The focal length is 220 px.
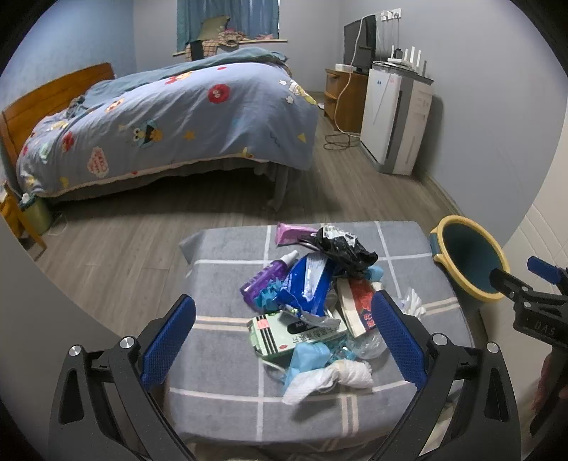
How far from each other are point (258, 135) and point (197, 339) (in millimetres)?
609

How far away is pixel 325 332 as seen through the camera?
28.4cm

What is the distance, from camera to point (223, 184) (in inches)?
39.11

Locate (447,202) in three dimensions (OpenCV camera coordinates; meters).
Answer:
(0.811, -0.159, 0.857)

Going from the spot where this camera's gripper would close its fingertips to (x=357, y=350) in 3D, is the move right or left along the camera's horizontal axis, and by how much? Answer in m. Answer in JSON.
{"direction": "right", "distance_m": 0.102}

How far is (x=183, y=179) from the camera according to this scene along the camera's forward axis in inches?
40.75

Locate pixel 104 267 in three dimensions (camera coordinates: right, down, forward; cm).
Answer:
(-69.9, 12.7, 64.1)

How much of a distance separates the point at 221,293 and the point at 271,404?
0.201m

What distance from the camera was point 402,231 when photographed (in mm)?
456

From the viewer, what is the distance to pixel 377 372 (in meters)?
0.257

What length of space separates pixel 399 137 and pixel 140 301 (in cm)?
132.6

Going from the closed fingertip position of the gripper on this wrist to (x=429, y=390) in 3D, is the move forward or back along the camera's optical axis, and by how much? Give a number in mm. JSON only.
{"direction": "back", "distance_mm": 88}

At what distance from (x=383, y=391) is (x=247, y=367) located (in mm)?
205

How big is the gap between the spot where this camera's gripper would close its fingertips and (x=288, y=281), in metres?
0.194

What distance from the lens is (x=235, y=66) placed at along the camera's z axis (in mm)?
634

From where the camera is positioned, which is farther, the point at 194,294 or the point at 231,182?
the point at 231,182

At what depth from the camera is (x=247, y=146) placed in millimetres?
680

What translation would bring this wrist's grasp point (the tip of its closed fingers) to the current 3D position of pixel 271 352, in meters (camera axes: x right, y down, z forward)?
(-0.015, 0.120, 0.129)

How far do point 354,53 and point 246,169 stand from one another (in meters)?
1.203

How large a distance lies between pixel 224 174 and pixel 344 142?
86.4cm

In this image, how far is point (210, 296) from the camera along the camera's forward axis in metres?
0.350

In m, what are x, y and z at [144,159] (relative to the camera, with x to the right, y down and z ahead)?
(-0.565, -0.306, 0.723)

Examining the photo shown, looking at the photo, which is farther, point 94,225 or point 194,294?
point 94,225

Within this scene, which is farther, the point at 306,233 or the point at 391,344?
the point at 306,233

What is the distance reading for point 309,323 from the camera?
0.264 m

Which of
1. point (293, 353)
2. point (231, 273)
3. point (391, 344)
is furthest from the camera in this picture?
point (231, 273)

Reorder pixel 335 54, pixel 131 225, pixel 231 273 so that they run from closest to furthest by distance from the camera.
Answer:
pixel 231 273 → pixel 131 225 → pixel 335 54
